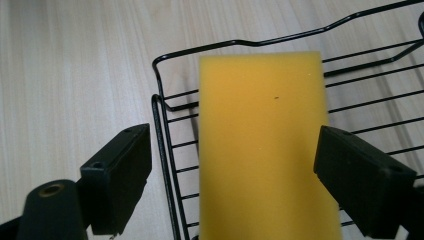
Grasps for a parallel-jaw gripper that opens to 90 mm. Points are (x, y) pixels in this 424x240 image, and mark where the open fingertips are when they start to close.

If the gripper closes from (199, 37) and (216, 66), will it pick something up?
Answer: Yes

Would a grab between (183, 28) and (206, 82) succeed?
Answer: Yes

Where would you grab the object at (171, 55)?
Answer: [[201, 37], [217, 65]]

